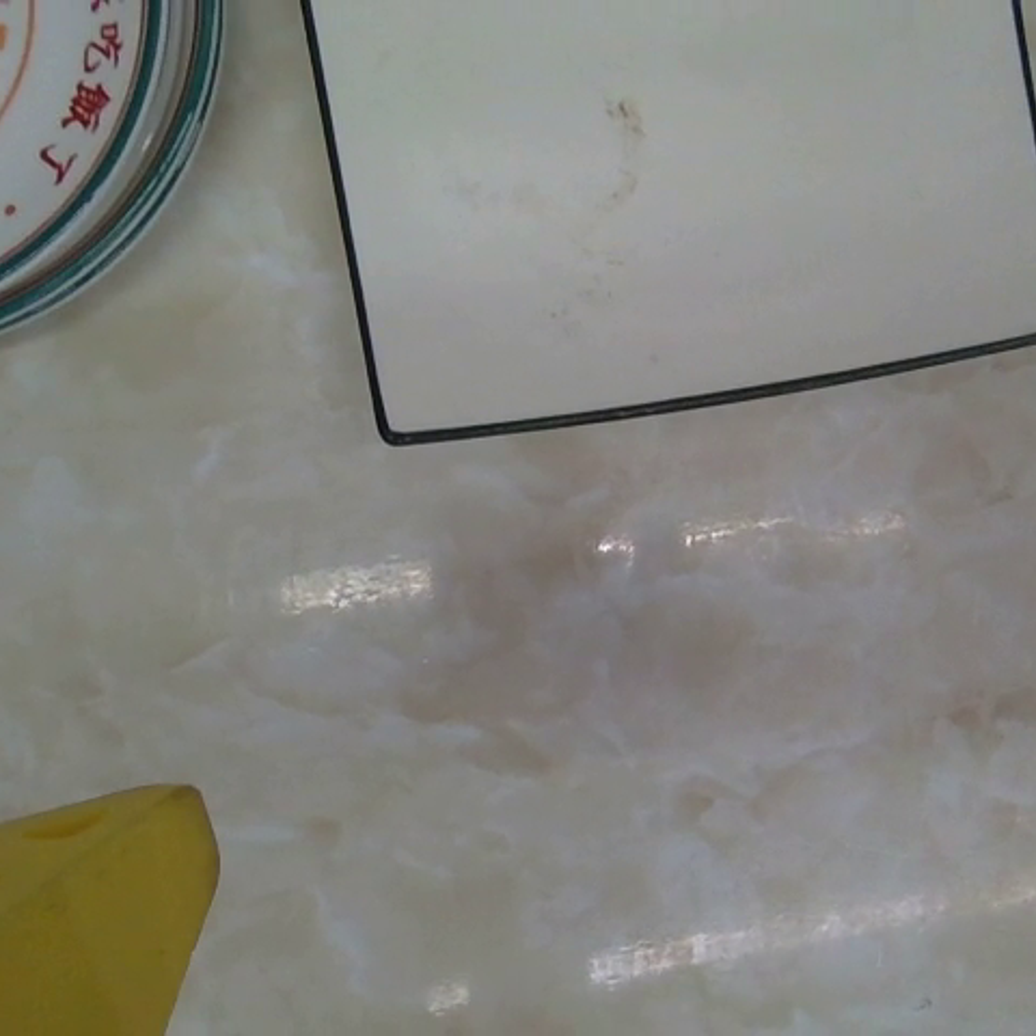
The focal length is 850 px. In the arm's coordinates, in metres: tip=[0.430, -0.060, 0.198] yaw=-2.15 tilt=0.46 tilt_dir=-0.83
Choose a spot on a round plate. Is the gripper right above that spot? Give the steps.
Round plate: at (50, 74)
Spot straight below the gripper: (565, 624)
Error right in the picture ≈ -0.140 m
Error up in the picture ≈ 0.151 m
Picture right, in the arm's axes = (cos(yaw), sin(yaw)) = (cos(-2.15), sin(-2.15)) = (-0.547, -0.837)
Picture up, in the arm's axes = (-sin(yaw), cos(yaw)) = (0.837, -0.547)
Move = error right × picture right + error up × picture up = -0.140 × (-0.547, -0.837) + 0.151 × (0.837, -0.547) = (0.203, 0.035) m
Goal = tip + move = (0.430, -0.060) + (0.203, 0.035) = (0.633, -0.025) m
Length of the move = √(0.203² + 0.035²) = 0.206 m
Lined up (within 0.02 m)? 0.206 ≥ 0.02, so no
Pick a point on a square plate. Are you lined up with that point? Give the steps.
Square plate: at (622, 206)
Spot straight below the gripper: (565, 624)
Error right in the picture ≈ 0.017 m
Error up in the picture ≈ 0.134 m
Picture right, in the arm's axes = (cos(yaw), sin(yaw)) = (cos(-2.15), sin(-2.15)) = (-0.547, -0.837)
Picture up, in the arm's axes = (-sin(yaw), cos(yaw)) = (0.837, -0.547)
Move = error right × picture right + error up × picture up = 0.017 × (-0.547, -0.837) + 0.134 × (0.837, -0.547) = (0.103, -0.088) m
Goal = tip + move = (0.430, -0.060) + (0.103, -0.088) = (0.533, -0.148) m
Length of the move = √(0.103² + (-0.088)²) = 0.135 m
Lined up (within 0.02 m)? 0.135 ≥ 0.02, so no
